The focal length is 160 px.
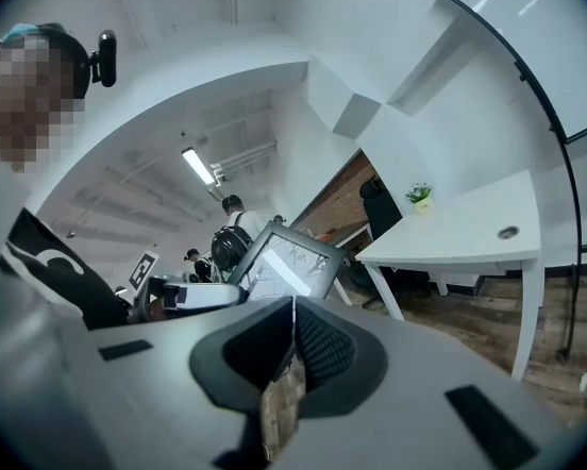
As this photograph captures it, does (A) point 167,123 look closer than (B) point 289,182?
Yes

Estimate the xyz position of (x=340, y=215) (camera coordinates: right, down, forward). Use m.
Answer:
(0.741, -0.304, 2.443)

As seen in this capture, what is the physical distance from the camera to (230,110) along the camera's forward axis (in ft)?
6.488

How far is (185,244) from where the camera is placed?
495.0 centimetres

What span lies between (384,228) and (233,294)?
56.88 inches

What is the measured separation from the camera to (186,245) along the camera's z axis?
16.250ft

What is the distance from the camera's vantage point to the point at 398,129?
30.09 inches

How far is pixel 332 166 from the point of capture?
173.3 centimetres

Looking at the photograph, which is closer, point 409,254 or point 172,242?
point 409,254

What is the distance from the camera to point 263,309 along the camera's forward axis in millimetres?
88

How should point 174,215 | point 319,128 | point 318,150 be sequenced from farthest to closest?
point 174,215
point 318,150
point 319,128

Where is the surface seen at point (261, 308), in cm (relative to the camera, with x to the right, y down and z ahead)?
(-1.9, 4.2, 8.8)

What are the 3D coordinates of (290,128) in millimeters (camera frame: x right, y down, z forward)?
(-49, -1564, 2074)

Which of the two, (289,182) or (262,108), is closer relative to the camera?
(262,108)

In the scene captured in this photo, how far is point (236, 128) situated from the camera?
2444mm

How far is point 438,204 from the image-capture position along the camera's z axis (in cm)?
74.5

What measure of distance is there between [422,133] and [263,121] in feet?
8.732

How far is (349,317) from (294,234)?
136mm

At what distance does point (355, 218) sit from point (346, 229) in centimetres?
20.3

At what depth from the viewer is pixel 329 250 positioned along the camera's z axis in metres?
0.181

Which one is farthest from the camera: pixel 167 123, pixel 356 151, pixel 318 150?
pixel 318 150

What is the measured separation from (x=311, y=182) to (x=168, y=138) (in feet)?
7.924

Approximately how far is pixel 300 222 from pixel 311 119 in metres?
3.113
